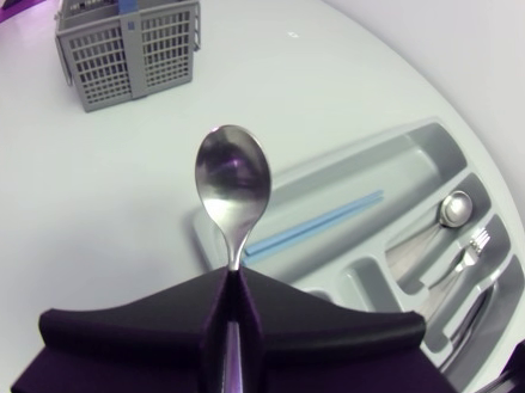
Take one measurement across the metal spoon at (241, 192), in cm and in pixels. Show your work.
Physical size: about 2.7 cm
Opposite edges: (205, 208), (270, 181)
Apparent size = sqrt((270 - 205)^2 + (208 - 181)^2) = 70 px
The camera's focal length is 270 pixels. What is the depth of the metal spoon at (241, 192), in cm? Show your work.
Distance = focal length * physical size / apparent size = 270 * 2.7 / 70 = 10.4 cm
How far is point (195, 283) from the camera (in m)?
0.076
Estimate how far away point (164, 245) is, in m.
0.227
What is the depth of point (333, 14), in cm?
52.1
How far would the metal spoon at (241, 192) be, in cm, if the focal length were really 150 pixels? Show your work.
Distance = focal length * physical size / apparent size = 150 * 2.7 / 70 = 5.8 cm
